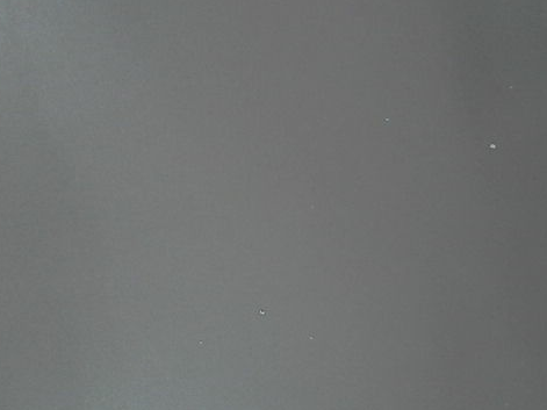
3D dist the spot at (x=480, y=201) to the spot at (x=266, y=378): 17.9 cm
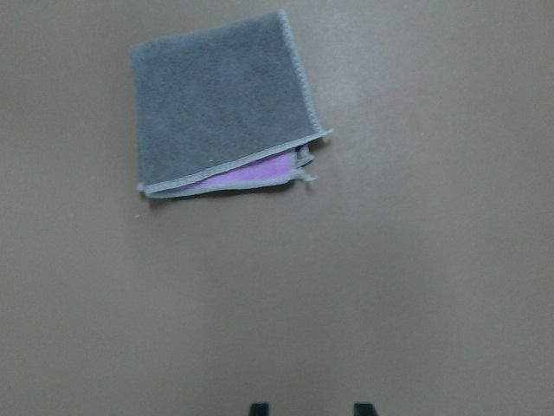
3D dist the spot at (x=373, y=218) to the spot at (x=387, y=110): 7.9 cm
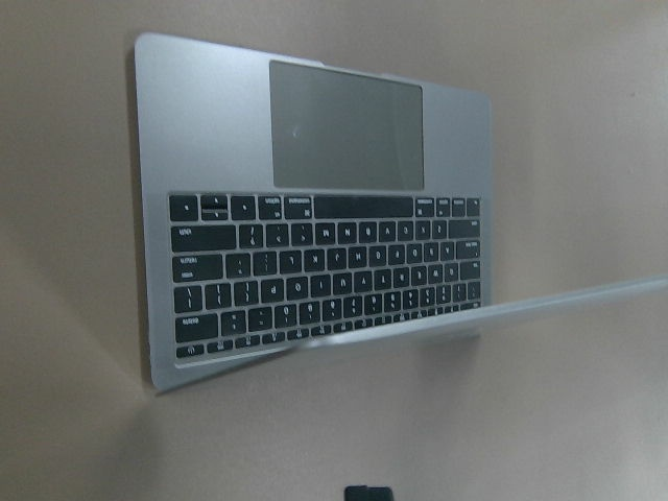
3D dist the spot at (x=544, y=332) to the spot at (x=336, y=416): 26.4 cm
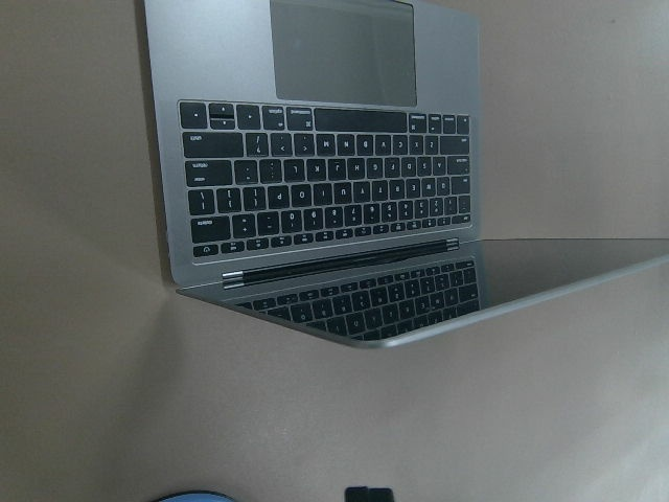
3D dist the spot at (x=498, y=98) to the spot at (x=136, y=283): 38.9 cm
